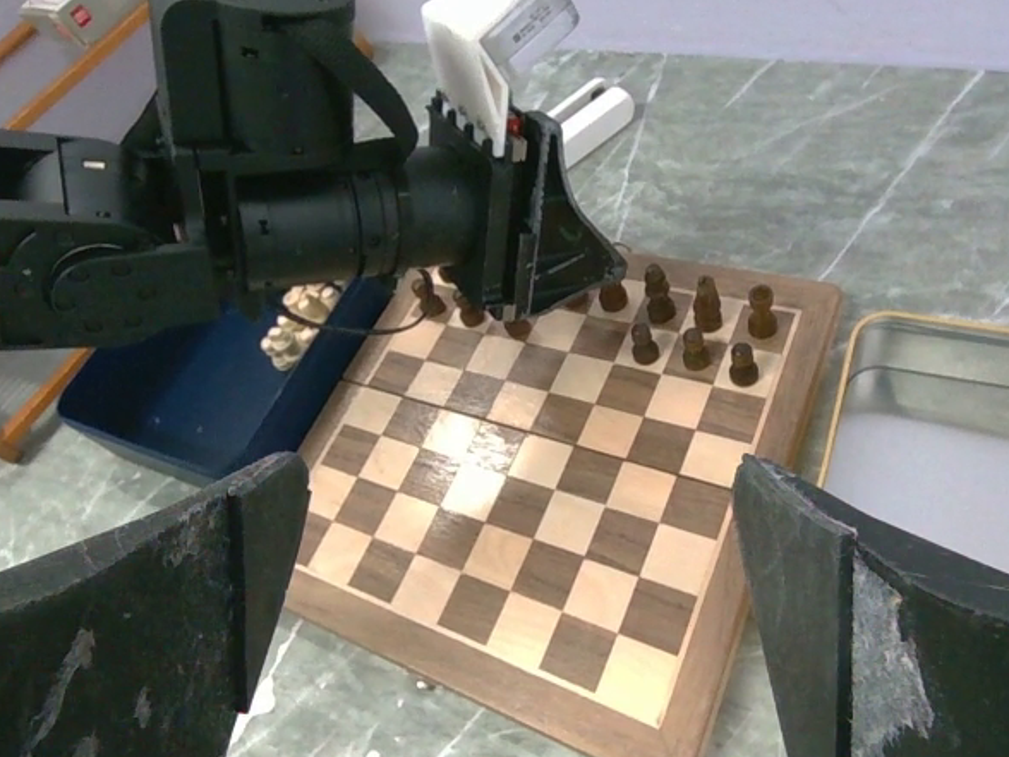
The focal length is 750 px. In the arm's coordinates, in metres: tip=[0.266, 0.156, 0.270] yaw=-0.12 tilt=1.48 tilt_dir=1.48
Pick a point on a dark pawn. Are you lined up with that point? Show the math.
Dark pawn: at (642, 340)
Going straight down, the gripper lands at: (667, 709)
Error right in the image: about 0.005 m (as if seen from straight overhead; perspective puts the point's pixel left of the landing spot)
Error up in the image: about 0.193 m
Image right, in the arm's axes = (cos(yaw), sin(yaw)) = (cos(-0.12), sin(-0.12)) = (0.993, -0.120)
Image up, in the arm's axes = (-sin(yaw), cos(yaw)) = (0.120, 0.993)
Move = error right * image right + error up * image up = 0.005 * (0.993, -0.120) + 0.193 * (0.120, 0.993) = (0.028, 0.191) m
New position = tip + move = (0.266, 0.156) + (0.028, 0.191) = (0.294, 0.347) m
Distance to move = sqrt(0.028^2 + 0.191^2) = 0.193 m
Lined up (within 0.02 m)? 0.193 >= 0.02, so no
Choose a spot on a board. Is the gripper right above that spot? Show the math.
Board: at (520, 560)
Going straight down, the gripper lands at: (667, 709)
Error right in the image: about -0.071 m
Error up in the image: about 0.077 m
Image right, in the arm's axes = (cos(yaw), sin(yaw)) = (cos(-0.12), sin(-0.12)) = (0.993, -0.120)
Image up, in the arm's axes = (-sin(yaw), cos(yaw)) = (0.120, 0.993)
Move = error right * image right + error up * image up = -0.071 * (0.993, -0.120) + 0.077 * (0.120, 0.993) = (-0.061, 0.085) m
New position = tip + move = (0.266, 0.156) + (-0.061, 0.085) = (0.205, 0.241) m
Distance to move = sqrt((-0.061)^2 + 0.085^2) = 0.105 m
Lined up (within 0.02 m)? 0.105 >= 0.02, so no
